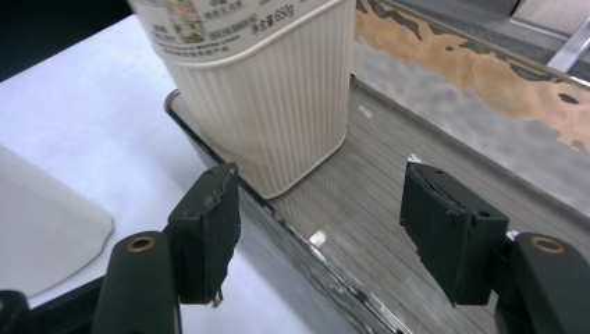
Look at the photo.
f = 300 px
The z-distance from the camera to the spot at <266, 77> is 13 cm.
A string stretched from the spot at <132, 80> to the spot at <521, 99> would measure 32 cm.
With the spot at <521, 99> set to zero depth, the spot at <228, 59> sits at -6 cm.
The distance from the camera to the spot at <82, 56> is 32 cm.
